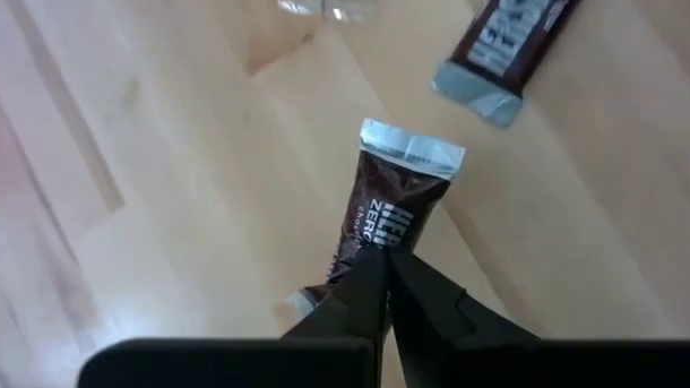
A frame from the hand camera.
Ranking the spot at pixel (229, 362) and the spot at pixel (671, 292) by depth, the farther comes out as the spot at pixel (671, 292).
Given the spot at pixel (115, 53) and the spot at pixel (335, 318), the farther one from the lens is the spot at pixel (115, 53).
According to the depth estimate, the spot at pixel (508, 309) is 13.2 cm from the camera.
